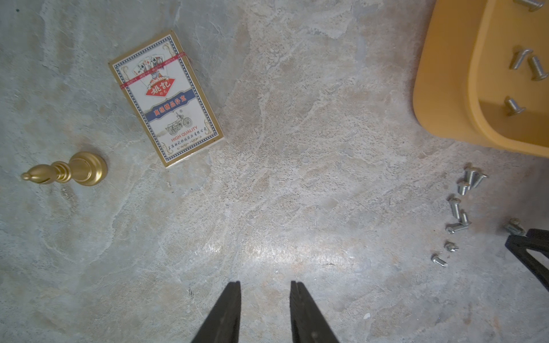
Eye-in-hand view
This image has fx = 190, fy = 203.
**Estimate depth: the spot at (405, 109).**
From where the picture was taken, the spot at (405, 109) is about 19.1 centimetres away.

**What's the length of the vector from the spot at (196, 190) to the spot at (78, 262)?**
As the crow flies, the spot at (196, 190) to the spot at (78, 262) is 13.6 centimetres.

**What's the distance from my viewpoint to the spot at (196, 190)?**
Along the camera's viewing axis, the spot at (196, 190) is 18.9 centimetres out.

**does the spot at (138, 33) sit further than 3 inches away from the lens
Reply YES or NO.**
YES.

